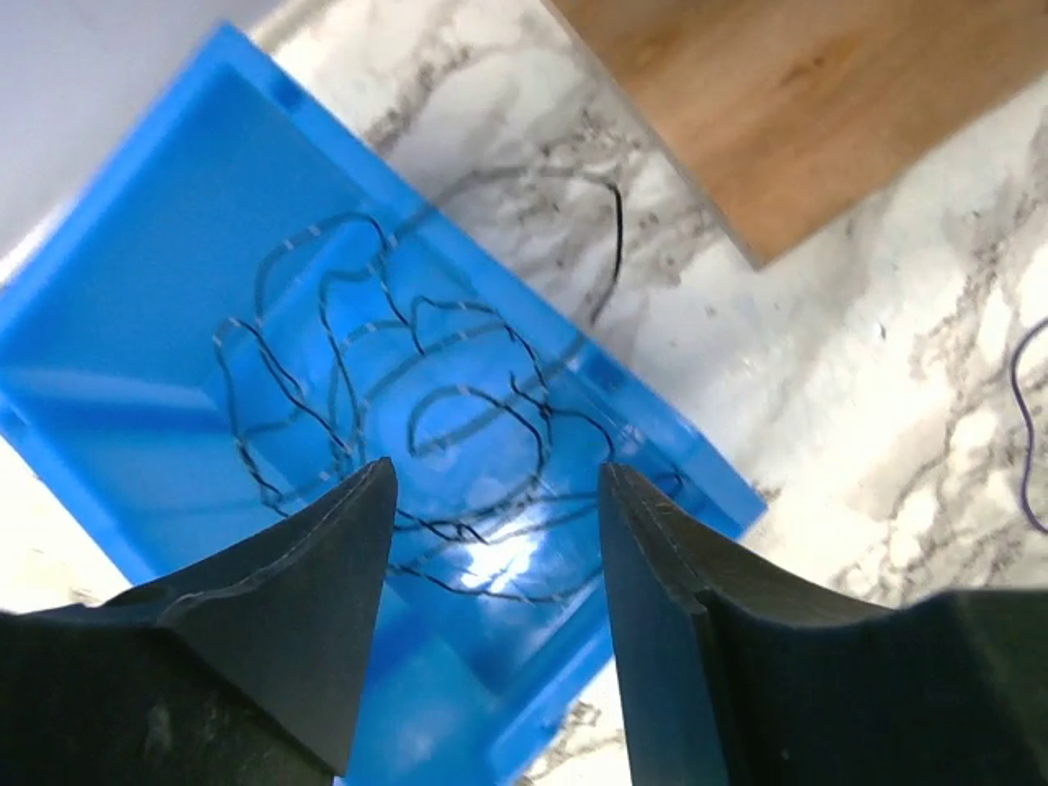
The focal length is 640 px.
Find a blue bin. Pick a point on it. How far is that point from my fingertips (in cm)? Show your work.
Where the fingertips would meet: pixel (500, 481), depth ≈ 14.9 cm
Blue bin: pixel (166, 331), depth ≈ 26.8 cm
Ahead = object depth − fingertip depth = 26.8 − 14.9 = 11.9 cm
Right of the fingertips ≈ -14.6 cm
Down from the fingertips ≈ -4.8 cm
Straight-line distance = √(ahead² + right² + down²) = √(11.9² + (-14.6)² + (-4.8)²) = 19.4 cm
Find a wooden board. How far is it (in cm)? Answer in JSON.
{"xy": [795, 105], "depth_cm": 27.2}
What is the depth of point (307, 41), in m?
0.329
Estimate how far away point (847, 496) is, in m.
0.267
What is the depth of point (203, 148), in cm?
22.3
